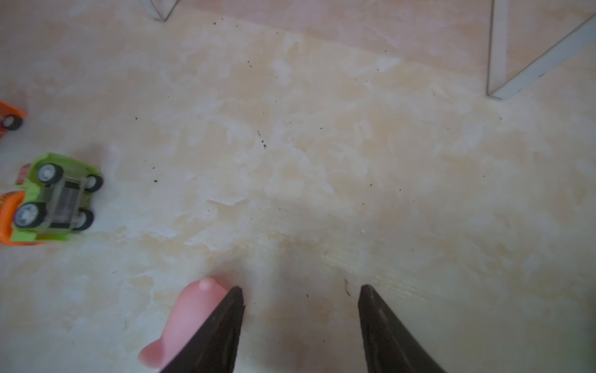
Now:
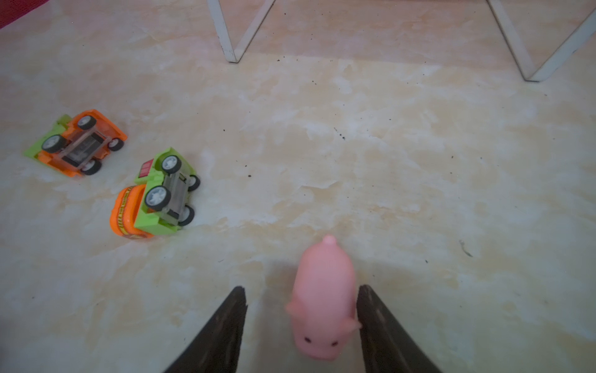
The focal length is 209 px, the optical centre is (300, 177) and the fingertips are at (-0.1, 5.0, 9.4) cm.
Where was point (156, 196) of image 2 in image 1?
[28, 214]
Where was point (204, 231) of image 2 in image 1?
[102, 239]
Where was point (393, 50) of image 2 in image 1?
[354, 26]
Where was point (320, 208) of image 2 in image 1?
[220, 227]
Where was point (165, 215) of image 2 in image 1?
[46, 230]
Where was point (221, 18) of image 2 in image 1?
out of view
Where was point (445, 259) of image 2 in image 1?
[326, 295]
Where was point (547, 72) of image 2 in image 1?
[513, 88]
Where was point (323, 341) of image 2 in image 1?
out of view
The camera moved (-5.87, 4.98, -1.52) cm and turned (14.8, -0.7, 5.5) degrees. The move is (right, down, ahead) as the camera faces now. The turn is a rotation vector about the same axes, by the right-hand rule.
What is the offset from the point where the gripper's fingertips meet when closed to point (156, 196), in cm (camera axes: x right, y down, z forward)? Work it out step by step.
In image 1: (28, 214)
Lens distortion: small
With the camera's turn undone = (28, 214) rotated by (-14.8, 0.7, -5.5) degrees = (15, 302)
Shift in x = 15 - 156 = -141 px
Pixels from centre = 15 - 300 = -285 px
Depth = (focal length × move right - pixels from centre × move ahead) / shift = (209 × (-5.87) - (-285) × (-1.52)) / (-141) = (-1226.83 - 433.2) / (-141) = -1660.03 / (-141) = 11.8 cm
Right of the camera = (x - centre x) × depth / focal length = (156 - 300) × 11.8 / 209 = -8.1 cm
Down from the camera = (y - centre y) × depth / focal length = (196 - 177) × 11.8 / 209 = 1.1 cm
Offset = (right, down, depth) - fingertips = (-8.1, 1.1, 11.8) - (-0.1, 5.0, 9.4) = (-8.0, -3.9, 2.4) cm
If I closed now, would that point be between the fingertips? no
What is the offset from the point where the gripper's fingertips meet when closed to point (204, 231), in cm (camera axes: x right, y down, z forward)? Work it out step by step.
In image 1: (102, 239)
Lens distortion: small
With the camera's turn undone = (102, 239) rotated by (-14.8, 0.7, -5.5) degrees = (91, 325)
Shift in x = 91 - 204 = -113 px
Pixels from centre = 91 - 300 = -209 px
Depth = (focal length × move right - pixels from centre × move ahead) / shift = (209 × (-5.87) - (-209) × (-1.52)) / (-113) = (-1226.83 - 317.68) / (-113) = -1544.51 / (-113) = 13.7 cm
Right of the camera ≈ -6.3 cm
Down from the camera ≈ 3.3 cm
Offset = (right, down, depth) - fingertips = (-6.3, 3.3, 13.7) - (-0.1, 5.0, 9.4) = (-6.2, -1.7, 4.3) cm
If I closed now, would that point be between the fingertips? no
